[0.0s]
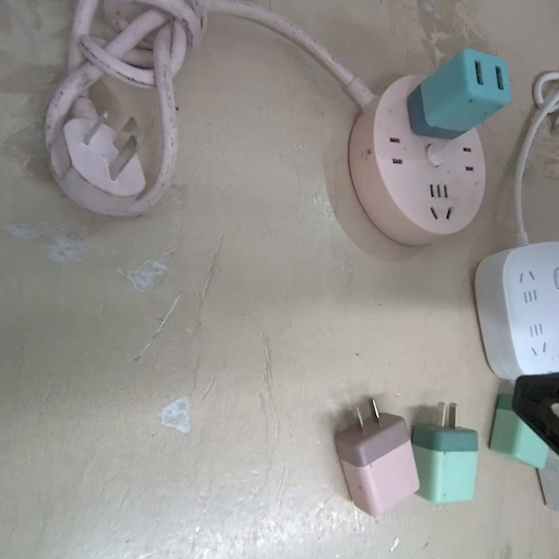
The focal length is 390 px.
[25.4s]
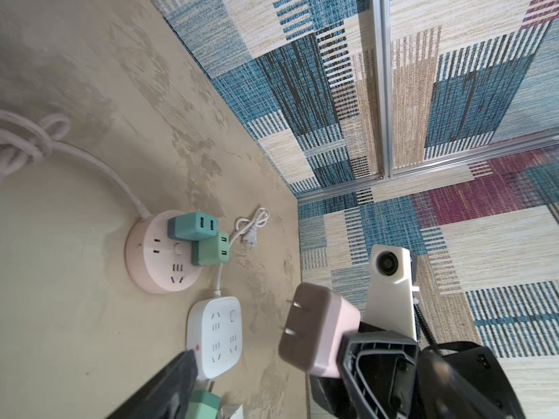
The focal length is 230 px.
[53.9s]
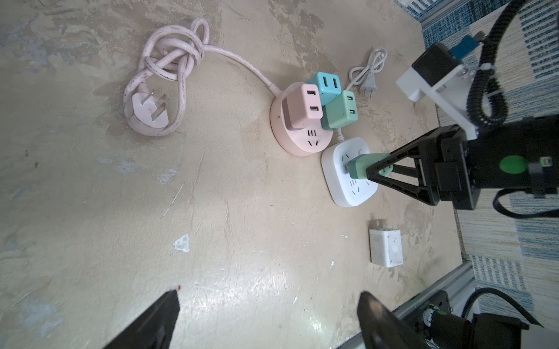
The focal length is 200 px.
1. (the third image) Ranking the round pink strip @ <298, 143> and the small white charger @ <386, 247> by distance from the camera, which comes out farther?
the small white charger
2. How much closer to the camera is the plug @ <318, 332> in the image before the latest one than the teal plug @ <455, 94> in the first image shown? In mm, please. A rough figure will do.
95 millimetres
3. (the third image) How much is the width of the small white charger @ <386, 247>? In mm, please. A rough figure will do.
56 millimetres
